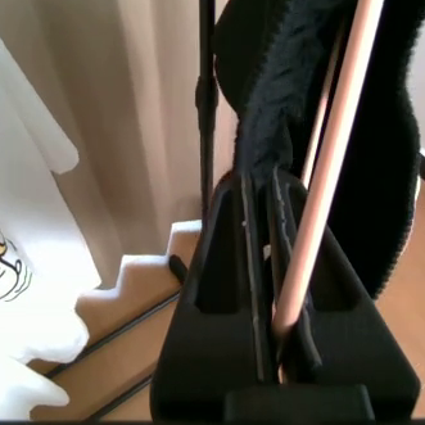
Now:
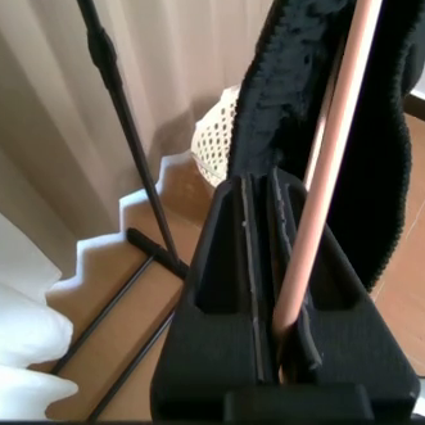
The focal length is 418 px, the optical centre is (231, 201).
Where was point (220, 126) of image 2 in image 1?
hidden
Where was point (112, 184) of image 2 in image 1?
[172, 207]
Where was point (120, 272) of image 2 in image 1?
[150, 295]
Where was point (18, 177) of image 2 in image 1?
[91, 180]
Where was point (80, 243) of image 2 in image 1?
[125, 257]
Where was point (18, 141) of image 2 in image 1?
[102, 148]
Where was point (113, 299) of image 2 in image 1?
[136, 319]
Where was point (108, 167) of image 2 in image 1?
[173, 193]
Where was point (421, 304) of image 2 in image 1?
out of view
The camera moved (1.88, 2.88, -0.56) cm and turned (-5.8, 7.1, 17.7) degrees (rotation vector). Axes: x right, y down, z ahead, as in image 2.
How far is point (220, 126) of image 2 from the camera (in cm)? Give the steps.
In image 1: hidden, so can't triangulate
Depth by eye ≈ 122.5 cm
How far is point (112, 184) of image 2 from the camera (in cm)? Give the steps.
In image 1: (172, 207)
Lens distortion: small
Corrected for the turn = (172, 207) rotated by (5.8, -7.1, -17.7) degrees = (117, 191)
Disparity in y = 191 − 184 = 7 px, too small to triangulate
Depth by eye ≈ 125.2 cm
